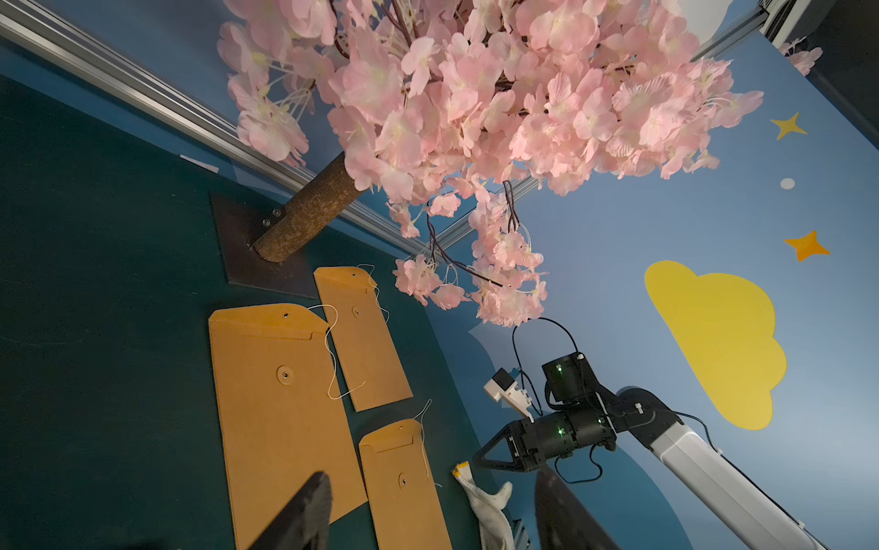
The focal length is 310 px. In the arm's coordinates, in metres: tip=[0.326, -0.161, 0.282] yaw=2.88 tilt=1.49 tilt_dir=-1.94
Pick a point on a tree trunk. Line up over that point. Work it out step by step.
Tree trunk: at (325, 197)
Going straight down, the gripper lands: below the picture
Gap right in the picture ≈ -0.062 m
Gap up in the picture ≈ 0.337 m
Picture right, in the arm's axes = (cos(yaw), sin(yaw)) = (cos(2.88), sin(2.88)) = (-0.966, 0.259)
Picture up, in the arm's axes = (-sin(yaw), cos(yaw)) = (-0.259, -0.966)
Move = gap right × picture right + gap up × picture up = -0.062 × (-0.966, 0.259) + 0.337 × (-0.259, -0.966) = (-0.027, -0.342) m
New position = tip + move = (0.326, -0.161) + (-0.027, -0.342) = (0.299, -0.503) m
Length of the move = √((-0.027)² + (-0.342)²) = 0.343 m
Lined up to begin with (within 0.02 m)? 0.343 ≥ 0.02, so no
